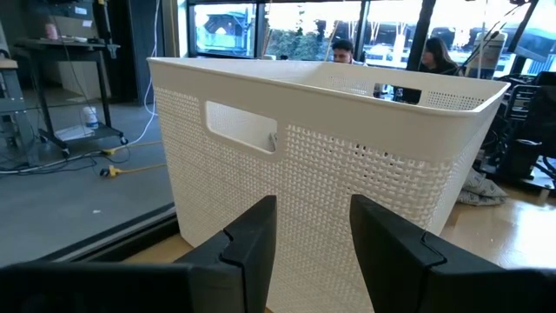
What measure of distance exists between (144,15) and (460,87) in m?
3.928

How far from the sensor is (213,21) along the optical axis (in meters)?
4.090

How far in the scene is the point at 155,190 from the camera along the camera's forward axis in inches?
82.23

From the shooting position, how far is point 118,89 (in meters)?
3.810

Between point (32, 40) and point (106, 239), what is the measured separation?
273.9 cm

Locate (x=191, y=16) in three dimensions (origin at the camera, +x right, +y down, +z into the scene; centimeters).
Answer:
(-132.9, -213.5, 417.5)

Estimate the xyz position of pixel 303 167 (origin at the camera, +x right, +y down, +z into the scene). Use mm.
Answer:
(15, 5, 183)

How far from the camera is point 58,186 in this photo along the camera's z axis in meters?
2.007

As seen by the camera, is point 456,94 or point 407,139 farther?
point 456,94

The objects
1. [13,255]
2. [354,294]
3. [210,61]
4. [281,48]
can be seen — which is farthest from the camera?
[281,48]

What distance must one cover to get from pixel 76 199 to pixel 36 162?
0.799 meters

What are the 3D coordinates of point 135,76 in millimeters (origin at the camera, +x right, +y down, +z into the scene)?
(-1862, -1068, 3600)

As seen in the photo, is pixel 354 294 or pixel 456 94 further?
pixel 456 94

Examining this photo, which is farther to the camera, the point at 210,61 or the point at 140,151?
the point at 140,151

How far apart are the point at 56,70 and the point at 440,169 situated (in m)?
4.380

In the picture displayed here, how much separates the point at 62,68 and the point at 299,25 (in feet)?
9.504

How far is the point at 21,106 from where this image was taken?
2.208 metres

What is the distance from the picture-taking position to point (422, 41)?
1.011m

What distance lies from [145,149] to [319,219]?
2.912 m

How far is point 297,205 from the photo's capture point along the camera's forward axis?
0.198m

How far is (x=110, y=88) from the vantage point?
12.326 ft

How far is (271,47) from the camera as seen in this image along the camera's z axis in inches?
146.20

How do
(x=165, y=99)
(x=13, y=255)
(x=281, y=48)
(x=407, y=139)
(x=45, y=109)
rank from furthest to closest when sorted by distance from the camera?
(x=281, y=48)
(x=45, y=109)
(x=13, y=255)
(x=165, y=99)
(x=407, y=139)
